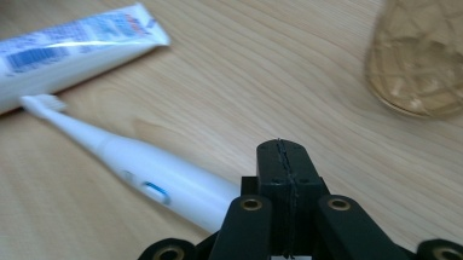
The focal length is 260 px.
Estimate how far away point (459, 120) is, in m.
0.150
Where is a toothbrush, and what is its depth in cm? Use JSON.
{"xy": [196, 194], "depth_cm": 10.3}
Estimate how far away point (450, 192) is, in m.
0.131
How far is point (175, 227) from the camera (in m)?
0.133
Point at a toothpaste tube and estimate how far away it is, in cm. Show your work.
Location: (52, 57)
Opposite edges: (64, 25), (86, 79)
Apparent span = sqrt((86 - 64)^2 + (79 - 25)^2) = 58 px
Actual span: about 3.9 cm
Depth = focal length * actual span / apparent span = 260 * 3.9 / 58 = 17.5 cm
